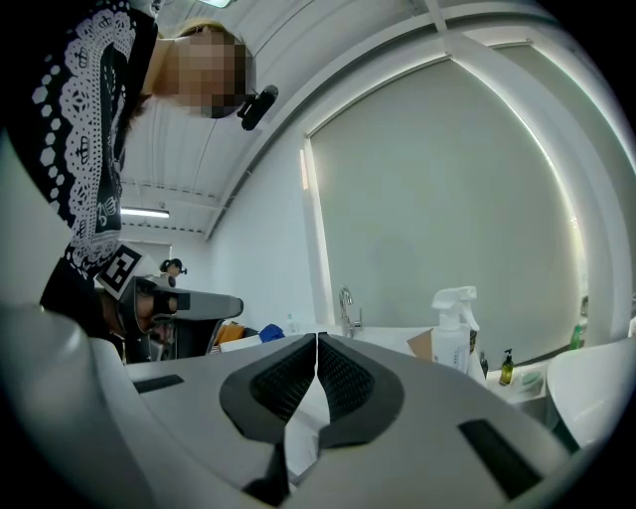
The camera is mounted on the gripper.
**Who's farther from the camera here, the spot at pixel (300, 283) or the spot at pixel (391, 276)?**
The spot at pixel (300, 283) is the farther one.

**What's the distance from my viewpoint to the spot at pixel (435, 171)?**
Approximately 623 mm.

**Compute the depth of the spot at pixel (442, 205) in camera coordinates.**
Somewhere near 613 mm.

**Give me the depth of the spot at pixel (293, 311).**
I'd say 1047 mm.

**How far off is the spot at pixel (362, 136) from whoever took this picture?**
926 mm, roughly.

